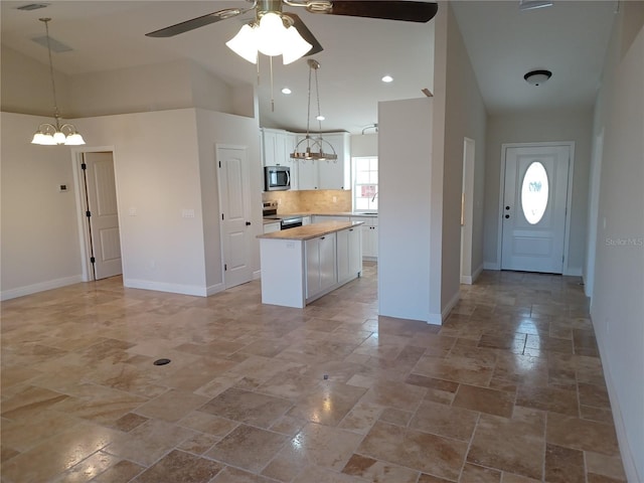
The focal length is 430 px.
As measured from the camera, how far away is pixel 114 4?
466cm

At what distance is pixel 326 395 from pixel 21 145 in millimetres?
5581

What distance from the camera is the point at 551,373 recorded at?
11.3 feet

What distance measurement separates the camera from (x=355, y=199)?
8.91 metres

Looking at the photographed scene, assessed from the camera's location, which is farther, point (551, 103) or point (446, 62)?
point (551, 103)

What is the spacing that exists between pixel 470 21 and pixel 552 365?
3.47 metres

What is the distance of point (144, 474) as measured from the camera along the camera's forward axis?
234cm

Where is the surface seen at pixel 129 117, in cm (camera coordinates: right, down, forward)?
(-269, -173, 607)

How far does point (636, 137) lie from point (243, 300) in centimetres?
451

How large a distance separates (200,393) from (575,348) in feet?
10.7

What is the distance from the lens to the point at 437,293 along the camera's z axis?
4602mm

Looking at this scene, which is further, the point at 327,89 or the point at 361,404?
the point at 327,89

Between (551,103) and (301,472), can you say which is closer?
(301,472)

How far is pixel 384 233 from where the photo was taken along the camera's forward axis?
4.79m

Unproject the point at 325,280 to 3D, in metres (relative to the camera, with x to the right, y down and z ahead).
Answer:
(0.05, 0.52, 5.87)

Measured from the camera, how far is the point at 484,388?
3.22 m

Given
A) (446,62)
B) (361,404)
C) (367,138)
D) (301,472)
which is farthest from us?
(367,138)

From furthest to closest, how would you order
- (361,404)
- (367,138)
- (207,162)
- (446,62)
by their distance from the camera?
(367,138), (207,162), (446,62), (361,404)

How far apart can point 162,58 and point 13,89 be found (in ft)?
6.95

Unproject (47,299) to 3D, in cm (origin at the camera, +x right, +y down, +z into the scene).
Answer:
(-375, 79, 595)

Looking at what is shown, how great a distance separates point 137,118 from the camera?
6.01m

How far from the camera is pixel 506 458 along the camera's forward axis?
2420 millimetres

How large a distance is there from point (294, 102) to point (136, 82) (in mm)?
2411
